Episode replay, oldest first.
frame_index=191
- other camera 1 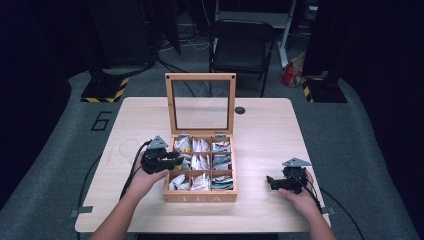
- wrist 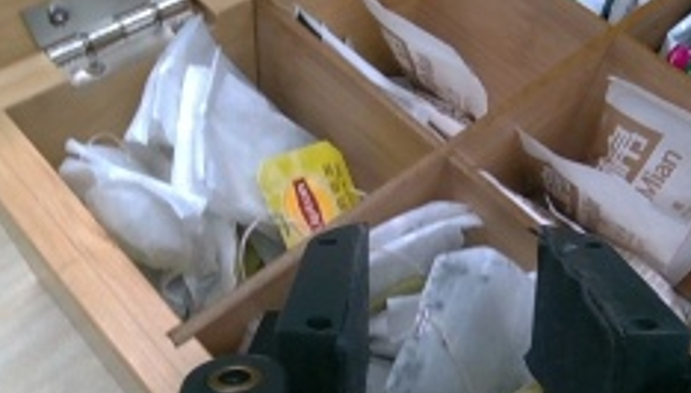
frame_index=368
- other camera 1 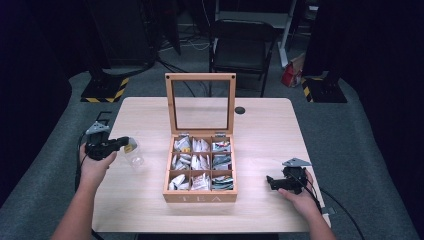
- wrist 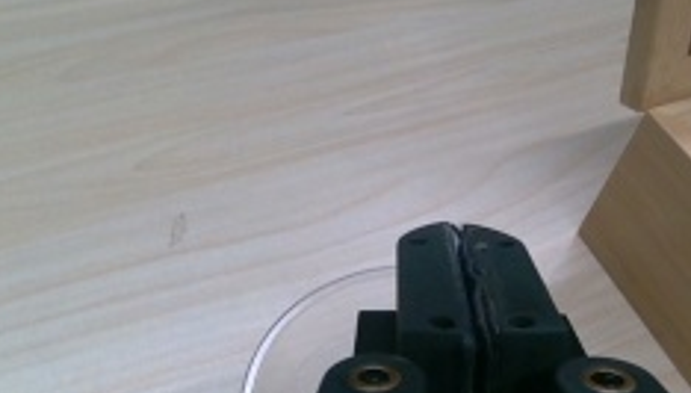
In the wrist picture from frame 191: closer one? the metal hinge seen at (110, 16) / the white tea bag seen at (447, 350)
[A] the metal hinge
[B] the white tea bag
[B] the white tea bag
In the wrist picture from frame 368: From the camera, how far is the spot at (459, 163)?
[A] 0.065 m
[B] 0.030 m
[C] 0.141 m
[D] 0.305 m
[D] 0.305 m
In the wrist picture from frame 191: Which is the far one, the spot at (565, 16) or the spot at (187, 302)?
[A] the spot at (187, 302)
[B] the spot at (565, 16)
[B] the spot at (565, 16)
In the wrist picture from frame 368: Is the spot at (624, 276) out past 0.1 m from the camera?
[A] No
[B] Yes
[B] Yes
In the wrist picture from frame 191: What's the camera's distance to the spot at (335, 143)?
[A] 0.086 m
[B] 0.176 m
[B] 0.176 m
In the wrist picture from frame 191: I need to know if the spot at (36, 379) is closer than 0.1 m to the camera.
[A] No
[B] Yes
[A] No
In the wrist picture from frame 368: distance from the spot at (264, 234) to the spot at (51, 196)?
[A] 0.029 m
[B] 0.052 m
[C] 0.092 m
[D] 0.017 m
[C] 0.092 m
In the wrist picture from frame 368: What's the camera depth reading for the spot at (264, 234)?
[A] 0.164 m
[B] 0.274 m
[B] 0.274 m
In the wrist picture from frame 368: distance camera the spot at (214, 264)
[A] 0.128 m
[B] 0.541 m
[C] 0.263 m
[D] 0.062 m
[C] 0.263 m
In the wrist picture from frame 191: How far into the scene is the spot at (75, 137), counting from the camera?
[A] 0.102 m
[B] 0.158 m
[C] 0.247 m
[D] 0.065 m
[B] 0.158 m
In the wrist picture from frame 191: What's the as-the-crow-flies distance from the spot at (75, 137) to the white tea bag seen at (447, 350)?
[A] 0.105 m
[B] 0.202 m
[A] 0.105 m
